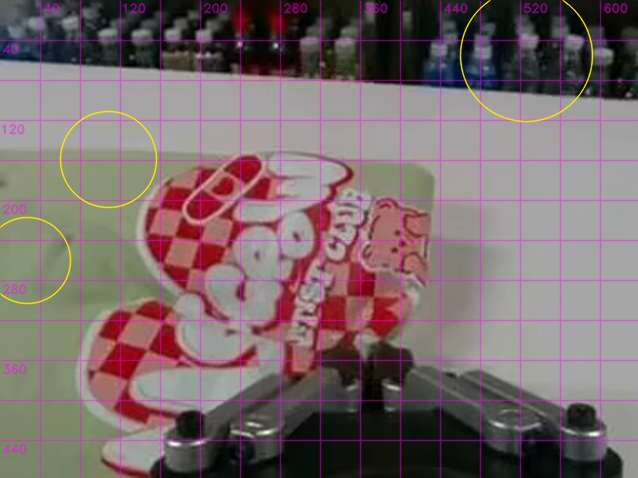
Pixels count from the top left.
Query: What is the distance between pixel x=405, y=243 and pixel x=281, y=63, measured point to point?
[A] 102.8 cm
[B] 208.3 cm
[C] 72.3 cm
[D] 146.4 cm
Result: A
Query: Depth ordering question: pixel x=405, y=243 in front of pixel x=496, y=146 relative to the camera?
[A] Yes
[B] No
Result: A
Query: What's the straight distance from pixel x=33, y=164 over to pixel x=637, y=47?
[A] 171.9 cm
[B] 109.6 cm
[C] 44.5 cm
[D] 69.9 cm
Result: B
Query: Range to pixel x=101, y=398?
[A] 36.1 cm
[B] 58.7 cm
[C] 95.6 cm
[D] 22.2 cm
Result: D
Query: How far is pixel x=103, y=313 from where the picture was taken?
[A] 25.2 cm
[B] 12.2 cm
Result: A
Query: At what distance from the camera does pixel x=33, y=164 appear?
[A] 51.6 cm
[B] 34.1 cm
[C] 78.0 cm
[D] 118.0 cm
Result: B
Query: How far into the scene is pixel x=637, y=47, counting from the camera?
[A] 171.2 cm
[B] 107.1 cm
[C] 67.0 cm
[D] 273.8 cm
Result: B
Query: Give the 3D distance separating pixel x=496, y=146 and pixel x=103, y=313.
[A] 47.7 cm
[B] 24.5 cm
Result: B
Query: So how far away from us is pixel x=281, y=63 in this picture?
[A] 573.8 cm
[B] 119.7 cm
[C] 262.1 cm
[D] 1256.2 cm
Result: B
